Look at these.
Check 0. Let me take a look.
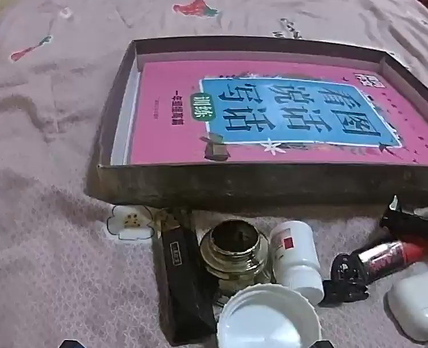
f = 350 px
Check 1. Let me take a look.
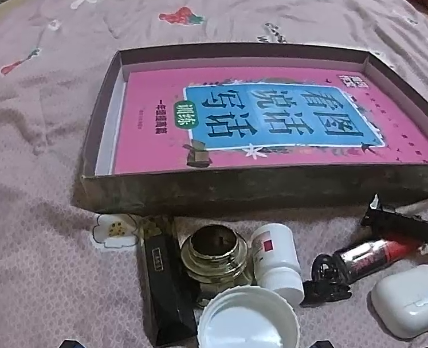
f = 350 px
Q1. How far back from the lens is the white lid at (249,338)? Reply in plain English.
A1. The photo places the white lid at (249,338) at a depth of 6.3 in.

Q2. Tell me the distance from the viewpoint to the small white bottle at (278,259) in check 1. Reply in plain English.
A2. The camera depth at the small white bottle at (278,259) in check 1 is 7.5 in.

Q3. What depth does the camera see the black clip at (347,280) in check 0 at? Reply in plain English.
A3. The photo places the black clip at (347,280) in check 0 at a depth of 7.2 in.

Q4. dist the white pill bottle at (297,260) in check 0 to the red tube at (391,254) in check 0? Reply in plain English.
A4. The distance of the white pill bottle at (297,260) in check 0 from the red tube at (391,254) in check 0 is about 3.0 in.

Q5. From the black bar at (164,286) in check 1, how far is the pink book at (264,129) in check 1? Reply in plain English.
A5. The direct distance between the black bar at (164,286) in check 1 and the pink book at (264,129) in check 1 works out to 6.6 in.

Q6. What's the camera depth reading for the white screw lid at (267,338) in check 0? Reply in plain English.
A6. Looking through the camera, the white screw lid at (267,338) in check 0 is about 6.1 in away.

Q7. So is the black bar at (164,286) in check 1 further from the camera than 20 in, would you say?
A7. Nope

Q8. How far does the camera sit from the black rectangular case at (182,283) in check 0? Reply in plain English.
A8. The distance between the camera and the black rectangular case at (182,283) in check 0 comes out to 6.7 in.

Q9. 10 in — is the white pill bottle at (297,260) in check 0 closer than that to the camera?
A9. Yep

